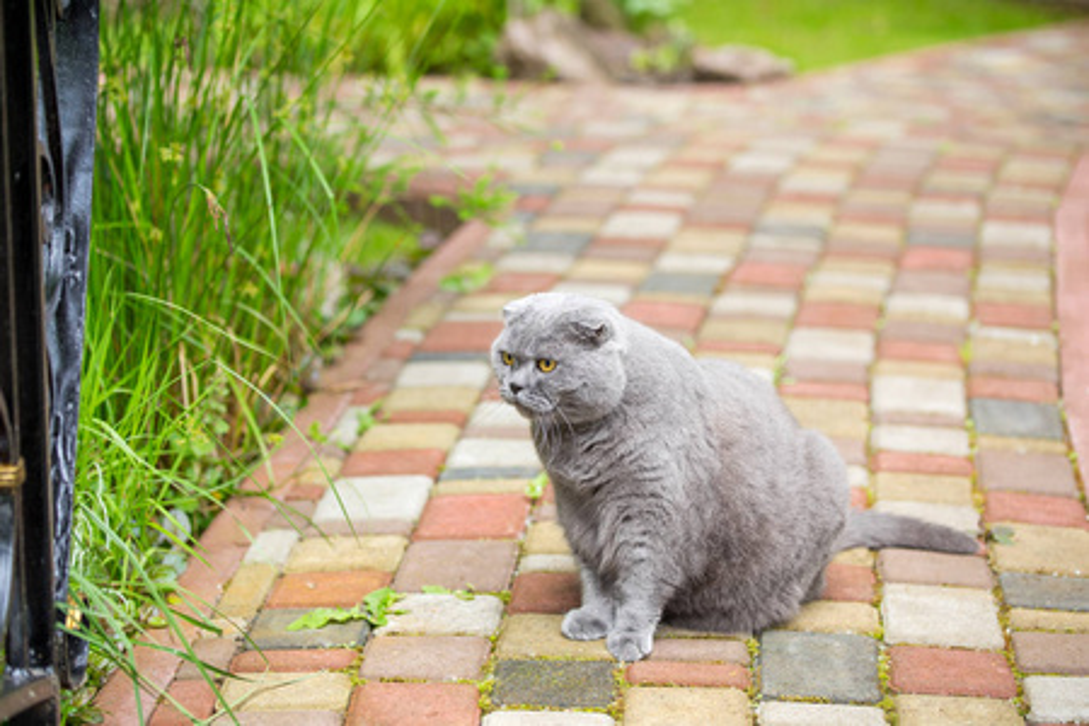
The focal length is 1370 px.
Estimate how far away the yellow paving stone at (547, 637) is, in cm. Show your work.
Endpoints: (498, 639), (603, 641)
Physical span ≈ 22.2 cm
Span in the image = √((603 - 498)² + (641 - 639)²) = 105 px
Depth = focal length · physical span / span in the image = 1370 · 22.2 / 105 = 289.7 cm
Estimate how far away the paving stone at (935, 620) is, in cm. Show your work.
Endpoints: (881, 613), (998, 619)
Physical span ≈ 25.6 cm
Span in the image = √((998 - 881)² + (619 - 613)²) = 117 px
Depth = focal length · physical span / span in the image = 1370 · 25.6 / 117 = 299.8 cm
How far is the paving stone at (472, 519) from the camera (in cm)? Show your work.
Endpoints: (421, 516), (527, 516)
Physical span ≈ 26.9 cm
Span in the image = 527 - 421 = 106 px
Depth = focal length · physical span / span in the image = 1370 · 26.9 / 106 = 347.7 cm
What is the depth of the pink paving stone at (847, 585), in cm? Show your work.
Endpoints: (824, 583), (874, 583)
Physical span ≈ 11.6 cm
Span in the image = 874 - 824 = 50 px
Depth = focal length · physical span / span in the image = 1370 · 11.6 / 50 = 317.8 cm
